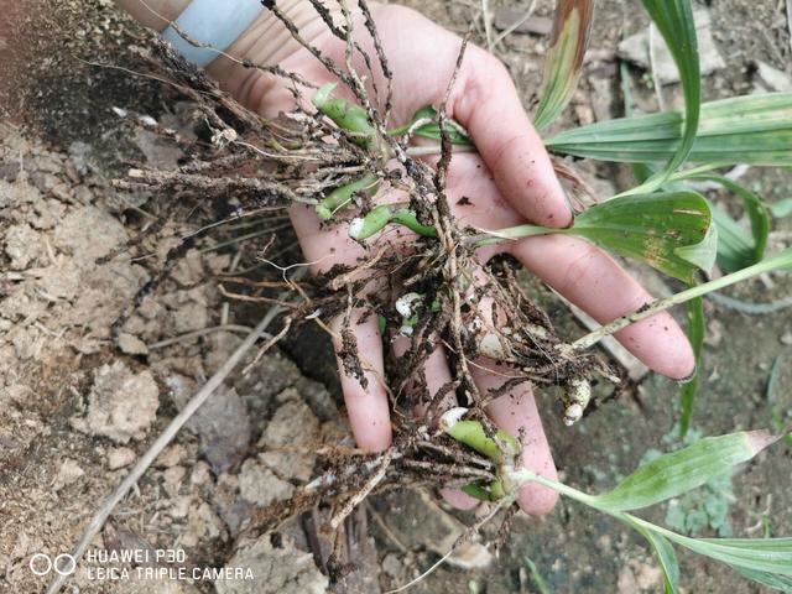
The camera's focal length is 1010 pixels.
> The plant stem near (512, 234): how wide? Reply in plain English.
From the image, the width of the plant stem near (512, 234) is estimated at 0.4 cm.
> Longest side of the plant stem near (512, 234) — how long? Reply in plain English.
The longest side of the plant stem near (512, 234) is approximately 3.3 cm.
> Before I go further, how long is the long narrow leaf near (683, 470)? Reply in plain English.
Measured end to end, the long narrow leaf near (683, 470) is approximately 6.1 cm.
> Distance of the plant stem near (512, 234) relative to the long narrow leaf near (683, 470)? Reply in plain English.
The Euclidean distance from the long narrow leaf near (683, 470) to the plant stem near (512, 234) measures 9.5 cm.
